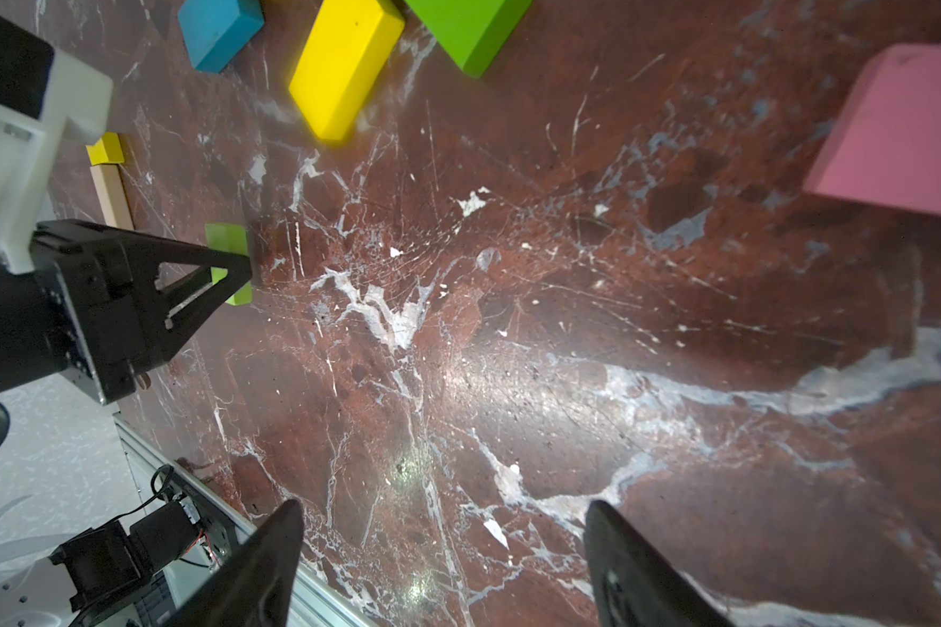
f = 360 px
The vertical component of the green block at (473, 18)'s offset from the gripper axis, in the wrist image, is 11.6 cm up.
The gap from the gripper tips to the blue block at (221, 21) is around 24.8 cm.
The camera depth at the green block at (473, 18) is 12.1 cm.
In the gripper frame, the vertical correction needed to align with the yellow block at (359, 23) is 12.0 cm up.
